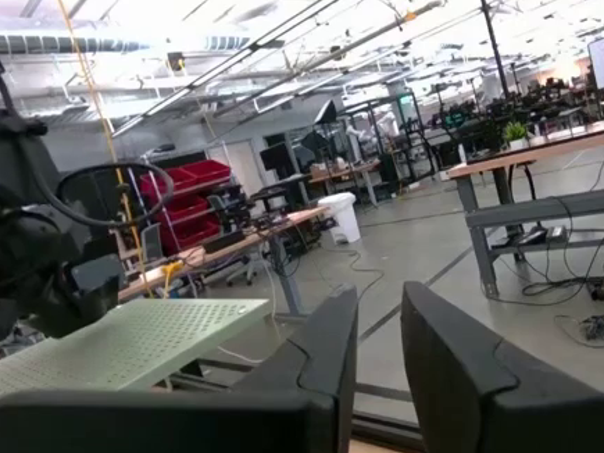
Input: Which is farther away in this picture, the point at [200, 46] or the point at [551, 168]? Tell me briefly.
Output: It would be the point at [200, 46].
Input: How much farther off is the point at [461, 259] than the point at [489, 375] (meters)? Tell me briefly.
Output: The gap is 3.49 meters.
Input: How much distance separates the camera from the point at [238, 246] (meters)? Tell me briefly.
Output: Roughly 2.72 meters from the viewpoint.
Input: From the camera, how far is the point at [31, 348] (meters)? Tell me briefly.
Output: 0.58 meters from the camera.
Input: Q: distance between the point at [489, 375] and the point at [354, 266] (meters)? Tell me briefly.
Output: I get 4.26 meters.
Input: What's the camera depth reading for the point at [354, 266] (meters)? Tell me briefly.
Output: About 4.28 meters from the camera.
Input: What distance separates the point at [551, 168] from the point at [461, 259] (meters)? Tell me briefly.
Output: Roughly 1.00 meters in a straight line.
